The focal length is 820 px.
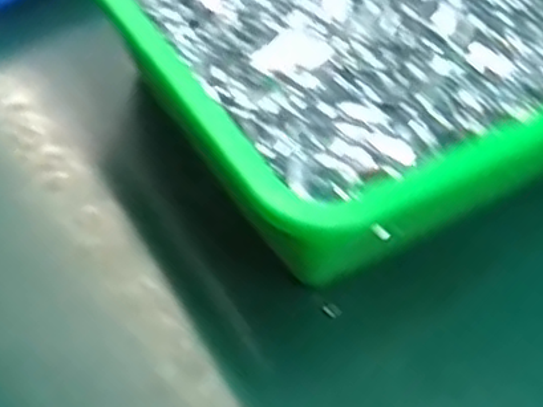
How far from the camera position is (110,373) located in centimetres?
41.9

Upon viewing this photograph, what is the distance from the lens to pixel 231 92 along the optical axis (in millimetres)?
449

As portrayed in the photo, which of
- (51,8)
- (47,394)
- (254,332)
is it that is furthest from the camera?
(51,8)

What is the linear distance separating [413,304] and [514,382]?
6.8 centimetres

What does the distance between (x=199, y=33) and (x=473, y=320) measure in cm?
22.9

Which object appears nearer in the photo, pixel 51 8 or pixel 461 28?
pixel 461 28

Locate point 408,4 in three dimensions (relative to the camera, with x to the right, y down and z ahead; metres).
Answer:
(0.080, -0.117, 0.482)

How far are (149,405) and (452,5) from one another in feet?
0.928

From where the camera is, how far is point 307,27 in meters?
0.483

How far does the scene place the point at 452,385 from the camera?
0.436 m

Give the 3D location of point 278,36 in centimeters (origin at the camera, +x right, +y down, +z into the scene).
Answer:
(0.4, -9.7, 47.6)

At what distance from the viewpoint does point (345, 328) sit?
0.453 m

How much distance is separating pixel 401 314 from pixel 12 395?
21.2 centimetres

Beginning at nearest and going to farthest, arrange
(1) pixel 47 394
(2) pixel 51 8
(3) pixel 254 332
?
(1) pixel 47 394 → (3) pixel 254 332 → (2) pixel 51 8

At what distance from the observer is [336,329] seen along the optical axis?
1.484ft

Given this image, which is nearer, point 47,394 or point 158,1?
point 47,394

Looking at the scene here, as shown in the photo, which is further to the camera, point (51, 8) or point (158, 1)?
point (51, 8)

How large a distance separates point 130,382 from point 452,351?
17.3cm

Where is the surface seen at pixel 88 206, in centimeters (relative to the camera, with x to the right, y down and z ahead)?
(-11.1, 0.2, 49.6)

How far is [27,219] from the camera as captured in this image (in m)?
0.484

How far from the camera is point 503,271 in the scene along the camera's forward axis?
1.566 ft

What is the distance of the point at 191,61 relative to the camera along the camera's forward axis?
0.464 metres

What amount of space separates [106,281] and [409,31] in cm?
22.5
